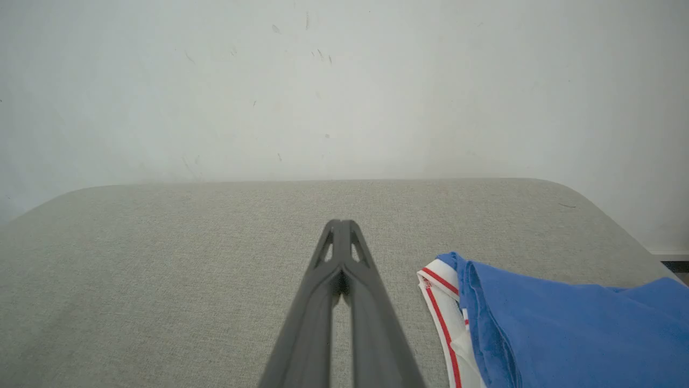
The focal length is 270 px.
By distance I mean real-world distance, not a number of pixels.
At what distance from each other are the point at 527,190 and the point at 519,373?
0.34 m

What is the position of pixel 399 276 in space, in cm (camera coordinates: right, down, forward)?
(5.8, 8.6, 27.5)

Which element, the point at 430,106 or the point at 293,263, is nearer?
the point at 293,263

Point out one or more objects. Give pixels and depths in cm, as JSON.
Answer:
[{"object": "garment", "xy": [564, 323], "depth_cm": 19.2}]

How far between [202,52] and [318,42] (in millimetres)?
250

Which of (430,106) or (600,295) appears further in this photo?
(430,106)

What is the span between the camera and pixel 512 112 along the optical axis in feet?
1.75

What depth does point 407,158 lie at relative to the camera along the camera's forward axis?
24.47 inches

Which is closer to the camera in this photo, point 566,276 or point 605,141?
point 566,276

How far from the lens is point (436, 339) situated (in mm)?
218

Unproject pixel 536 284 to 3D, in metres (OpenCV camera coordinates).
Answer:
(0.160, 0.076, 0.216)

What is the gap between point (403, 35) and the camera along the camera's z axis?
19.05 inches

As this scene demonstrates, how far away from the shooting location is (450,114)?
553 mm

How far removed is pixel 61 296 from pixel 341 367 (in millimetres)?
325

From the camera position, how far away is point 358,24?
0.48 meters

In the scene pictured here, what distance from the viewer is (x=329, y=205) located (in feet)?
1.35

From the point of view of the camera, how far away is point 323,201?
0.42m

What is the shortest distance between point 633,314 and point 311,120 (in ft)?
1.86
